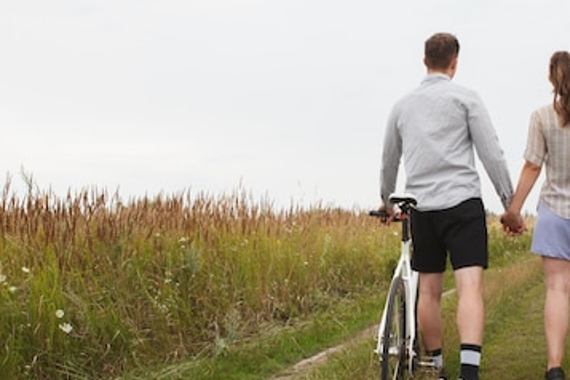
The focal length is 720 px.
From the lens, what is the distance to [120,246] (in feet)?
25.0

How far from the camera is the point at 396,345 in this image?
4.88 metres

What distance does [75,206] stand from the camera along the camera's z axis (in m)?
7.85

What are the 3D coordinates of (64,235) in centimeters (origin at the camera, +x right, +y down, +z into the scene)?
(-212, 44, 721)

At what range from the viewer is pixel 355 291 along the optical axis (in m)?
11.1

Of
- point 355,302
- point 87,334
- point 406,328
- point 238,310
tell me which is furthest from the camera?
point 355,302

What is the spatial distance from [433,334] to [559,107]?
1.83 m

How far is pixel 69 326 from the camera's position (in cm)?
605

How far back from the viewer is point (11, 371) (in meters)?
5.69

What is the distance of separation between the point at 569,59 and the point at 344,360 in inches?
115

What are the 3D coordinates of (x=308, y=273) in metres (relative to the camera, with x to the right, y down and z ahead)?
(0.34, 1.17, 10.15)

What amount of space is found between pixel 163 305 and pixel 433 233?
338 centimetres

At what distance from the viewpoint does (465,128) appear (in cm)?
485

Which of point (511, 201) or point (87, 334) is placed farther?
point (87, 334)

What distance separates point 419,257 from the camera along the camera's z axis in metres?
5.06

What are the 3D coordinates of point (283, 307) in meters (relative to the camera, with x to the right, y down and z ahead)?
(-0.01, 1.46, 9.06)

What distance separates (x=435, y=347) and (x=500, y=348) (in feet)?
5.67

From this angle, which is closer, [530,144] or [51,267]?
[530,144]

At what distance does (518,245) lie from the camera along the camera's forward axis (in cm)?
1935

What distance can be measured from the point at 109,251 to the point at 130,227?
59 centimetres

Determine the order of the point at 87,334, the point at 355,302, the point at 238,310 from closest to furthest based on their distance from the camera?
the point at 87,334 → the point at 238,310 → the point at 355,302

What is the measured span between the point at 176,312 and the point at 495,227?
54.4 feet
